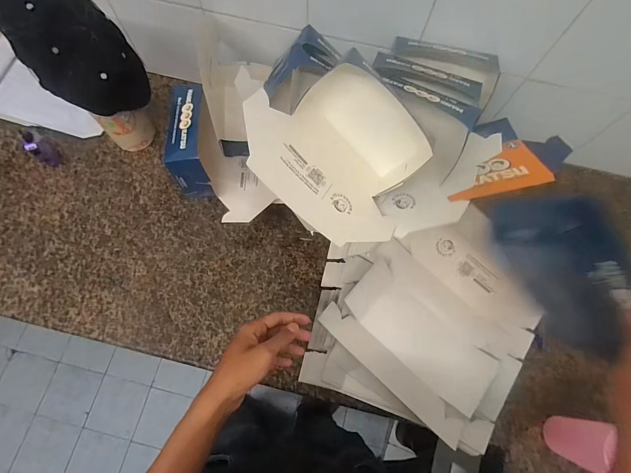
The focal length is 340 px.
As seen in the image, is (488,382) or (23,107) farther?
(23,107)

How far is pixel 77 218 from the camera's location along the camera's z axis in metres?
0.693

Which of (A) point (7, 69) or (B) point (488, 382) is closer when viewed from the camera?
(B) point (488, 382)

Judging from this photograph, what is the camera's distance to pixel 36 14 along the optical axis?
17.95 inches

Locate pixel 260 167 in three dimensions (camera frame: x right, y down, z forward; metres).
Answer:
(-0.071, -0.089, 0.433)

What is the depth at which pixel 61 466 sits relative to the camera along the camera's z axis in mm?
1304

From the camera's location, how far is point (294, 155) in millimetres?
477

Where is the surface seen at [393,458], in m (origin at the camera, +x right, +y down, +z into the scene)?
(0.286, 0.818, 1.236)

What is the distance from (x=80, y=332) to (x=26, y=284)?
15.0 centimetres

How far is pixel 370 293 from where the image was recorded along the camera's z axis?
1.959ft

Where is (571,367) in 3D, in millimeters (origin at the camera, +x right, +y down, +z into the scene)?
(483, 248, 634)

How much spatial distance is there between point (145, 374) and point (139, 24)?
1332 mm

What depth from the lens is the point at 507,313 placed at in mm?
605

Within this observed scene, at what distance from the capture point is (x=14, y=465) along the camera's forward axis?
127.8cm

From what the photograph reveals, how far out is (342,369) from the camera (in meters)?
0.567

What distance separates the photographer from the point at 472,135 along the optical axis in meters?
0.611

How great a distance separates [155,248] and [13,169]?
360 mm

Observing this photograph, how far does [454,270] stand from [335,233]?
0.296 meters

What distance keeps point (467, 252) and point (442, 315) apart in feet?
0.419

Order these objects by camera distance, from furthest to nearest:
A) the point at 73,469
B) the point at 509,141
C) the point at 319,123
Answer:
the point at 73,469 → the point at 509,141 → the point at 319,123

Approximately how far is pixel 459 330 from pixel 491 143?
33.7cm

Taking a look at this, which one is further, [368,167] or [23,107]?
[23,107]

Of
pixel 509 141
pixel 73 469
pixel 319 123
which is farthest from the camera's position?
pixel 73 469
